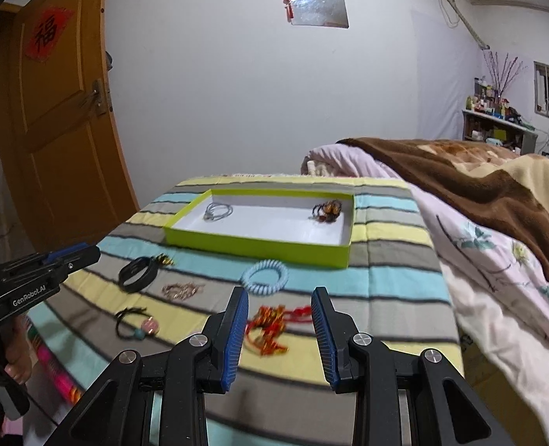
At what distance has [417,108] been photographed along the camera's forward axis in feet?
4.90

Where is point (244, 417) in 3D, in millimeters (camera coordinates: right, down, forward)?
(-24, 148, 139)

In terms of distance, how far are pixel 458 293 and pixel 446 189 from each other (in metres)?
0.34

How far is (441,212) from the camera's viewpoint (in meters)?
0.42

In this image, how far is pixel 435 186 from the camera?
1.819ft

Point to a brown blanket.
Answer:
(494,183)

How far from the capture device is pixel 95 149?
0.89m

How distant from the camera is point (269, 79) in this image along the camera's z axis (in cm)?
124.5

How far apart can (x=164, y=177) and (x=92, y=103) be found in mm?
700

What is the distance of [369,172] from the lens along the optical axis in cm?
62.2

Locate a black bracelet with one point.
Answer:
[139,273]

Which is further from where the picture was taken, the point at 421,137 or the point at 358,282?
the point at 421,137

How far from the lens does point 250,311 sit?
9.37 inches

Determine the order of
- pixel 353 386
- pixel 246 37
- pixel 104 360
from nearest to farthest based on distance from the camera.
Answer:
pixel 353 386, pixel 104 360, pixel 246 37

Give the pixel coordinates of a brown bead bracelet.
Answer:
(327, 210)

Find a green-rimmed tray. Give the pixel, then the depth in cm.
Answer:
(256, 247), 30.0 cm

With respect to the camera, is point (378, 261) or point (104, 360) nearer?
point (104, 360)

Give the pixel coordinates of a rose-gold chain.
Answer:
(182, 290)

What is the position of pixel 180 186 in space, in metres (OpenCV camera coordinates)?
(-0.257, -0.102, 0.619)

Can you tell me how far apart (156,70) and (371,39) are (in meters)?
1.39

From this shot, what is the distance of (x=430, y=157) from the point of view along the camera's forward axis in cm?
64.3

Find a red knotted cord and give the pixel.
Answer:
(276, 325)

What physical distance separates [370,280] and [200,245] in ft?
0.77
